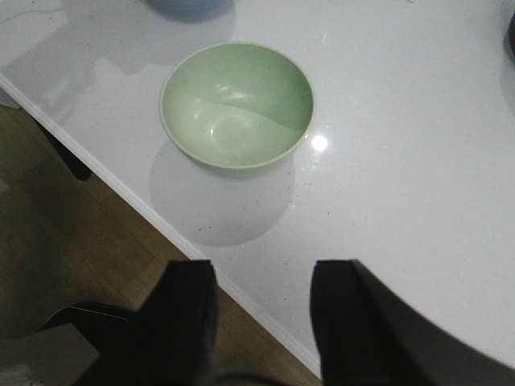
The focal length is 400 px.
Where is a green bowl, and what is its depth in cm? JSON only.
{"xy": [236, 100], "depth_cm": 39.1}
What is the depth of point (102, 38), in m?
0.447
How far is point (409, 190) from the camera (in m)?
0.371
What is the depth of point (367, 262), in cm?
34.2
